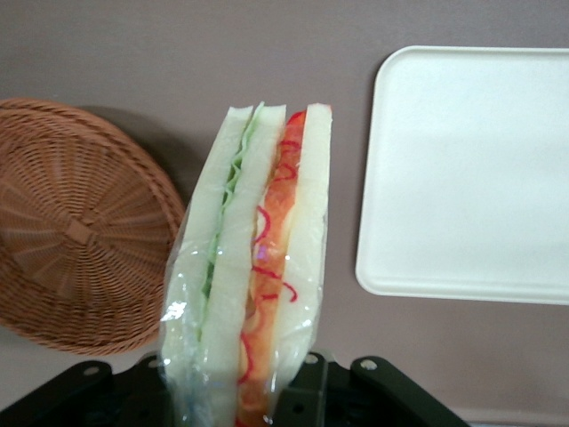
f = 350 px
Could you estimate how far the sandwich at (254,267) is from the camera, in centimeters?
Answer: The camera is 11.1 centimeters from the sandwich at (254,267).
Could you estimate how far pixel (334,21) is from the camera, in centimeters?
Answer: The camera is 32.4 centimeters from pixel (334,21).
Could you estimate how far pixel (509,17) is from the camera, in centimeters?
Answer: The camera is 31.3 centimeters from pixel (509,17).
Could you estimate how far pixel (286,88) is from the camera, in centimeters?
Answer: The camera is 34.7 centimeters from pixel (286,88).
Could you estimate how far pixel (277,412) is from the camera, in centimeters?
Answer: The camera is 8.5 centimeters from pixel (277,412).
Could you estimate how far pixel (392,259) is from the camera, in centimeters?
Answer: The camera is 39.9 centimeters from pixel (392,259).
